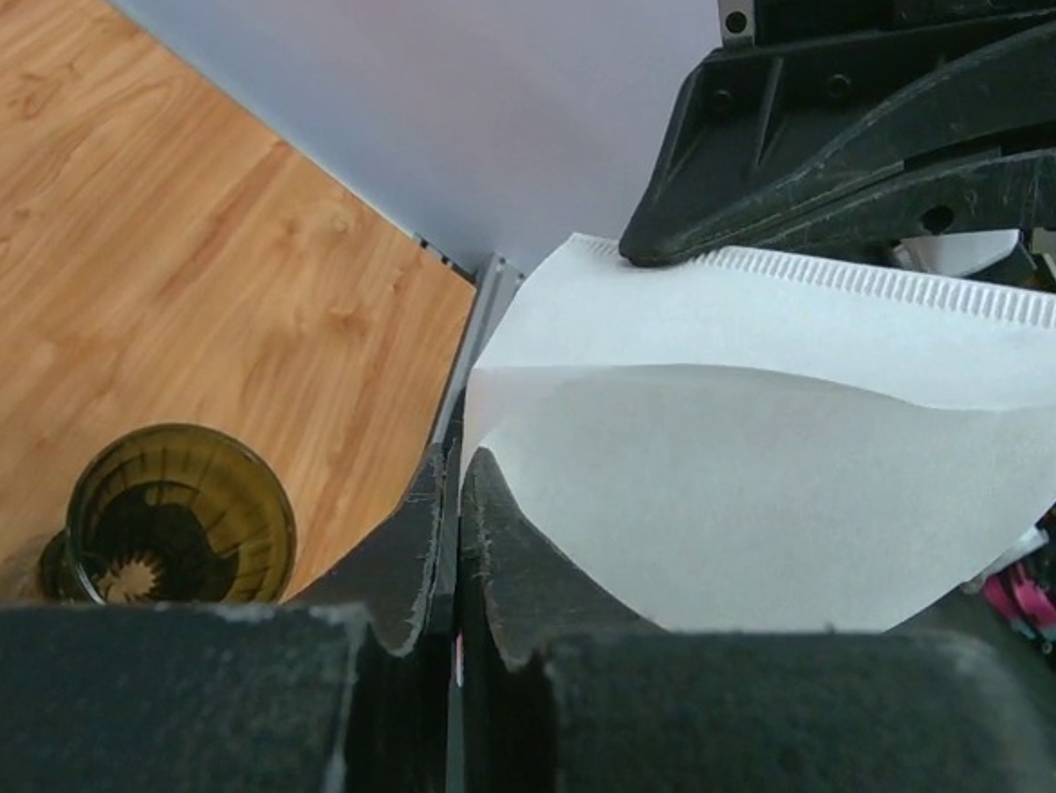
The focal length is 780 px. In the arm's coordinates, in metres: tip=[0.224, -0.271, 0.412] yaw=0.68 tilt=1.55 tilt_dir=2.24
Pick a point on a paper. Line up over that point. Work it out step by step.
Paper: at (789, 450)
Where the gripper would land: (20, 777)
Gap right in the picture ≈ 0.052 m
Gap up in the picture ≈ 0.001 m
Picture right, in the arm's axes = (cos(yaw), sin(yaw)) = (cos(0.68), sin(0.68)) = (0.778, 0.629)
Picture up, in the arm's axes = (-sin(yaw), cos(yaw)) = (-0.629, 0.778)
Move = gap right × picture right + gap up × picture up = 0.052 × (0.778, 0.629) + 0.001 × (-0.629, 0.778) = (0.040, 0.033) m
New position = tip + move = (0.224, -0.271) + (0.040, 0.033) = (0.264, -0.238) m
Distance to move = √(0.040² + 0.033²) = 0.052 m
Lined up before moving (within 0.02 m)? 0.052 ≥ 0.02, so no
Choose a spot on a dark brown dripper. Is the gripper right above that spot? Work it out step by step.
Dark brown dripper: at (177, 513)
Where the gripper would land: (20, 777)
Gap right in the picture ≈ 0.018 m
Gap up in the picture ≈ 0.110 m
Picture right, in the arm's axes = (cos(yaw), sin(yaw)) = (cos(0.68), sin(0.68)) = (0.778, 0.629)
Picture up, in the arm's axes = (-sin(yaw), cos(yaw)) = (-0.629, 0.778)
Move = gap right × picture right + gap up × picture up = 0.018 × (0.778, 0.629) + 0.110 × (-0.629, 0.778) = (-0.055, 0.097) m
New position = tip + move = (0.224, -0.271) + (-0.055, 0.097) = (0.169, -0.174) m
Distance to move = √((-0.055)² + 0.097²) = 0.112 m
Lined up (within 0.02 m)? 0.112 ≥ 0.02, so no
